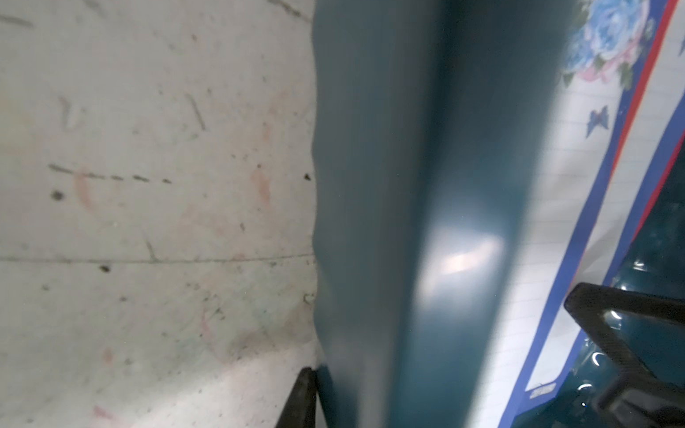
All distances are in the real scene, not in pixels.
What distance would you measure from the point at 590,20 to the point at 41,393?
177 mm

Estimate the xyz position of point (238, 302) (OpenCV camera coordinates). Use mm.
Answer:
(-31, 25, 88)

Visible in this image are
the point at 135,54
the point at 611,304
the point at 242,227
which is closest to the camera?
the point at 135,54

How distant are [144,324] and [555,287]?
0.533 ft

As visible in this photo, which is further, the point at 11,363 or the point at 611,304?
the point at 611,304

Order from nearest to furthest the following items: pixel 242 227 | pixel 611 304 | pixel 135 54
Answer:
pixel 135 54, pixel 242 227, pixel 611 304

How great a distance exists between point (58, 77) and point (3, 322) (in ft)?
0.167

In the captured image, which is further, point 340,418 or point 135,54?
point 340,418

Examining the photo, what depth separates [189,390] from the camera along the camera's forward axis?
0.090 meters

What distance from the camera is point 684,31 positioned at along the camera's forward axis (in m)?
0.107

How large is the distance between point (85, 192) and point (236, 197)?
0.031m

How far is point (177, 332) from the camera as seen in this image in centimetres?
8.2

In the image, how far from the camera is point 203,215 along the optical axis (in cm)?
7.5

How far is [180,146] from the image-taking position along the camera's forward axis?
0.223 feet

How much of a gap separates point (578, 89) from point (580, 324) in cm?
10.0

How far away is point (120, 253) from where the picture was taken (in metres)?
0.070

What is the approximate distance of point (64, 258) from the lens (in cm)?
6.5

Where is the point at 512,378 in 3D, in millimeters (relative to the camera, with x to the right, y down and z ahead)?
(89, 81, 155)

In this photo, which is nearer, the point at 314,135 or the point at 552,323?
the point at 314,135

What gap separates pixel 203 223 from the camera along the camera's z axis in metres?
0.076

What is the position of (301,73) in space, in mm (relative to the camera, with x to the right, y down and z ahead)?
(-10, -33, 75)

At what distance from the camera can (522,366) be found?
0.505 feet
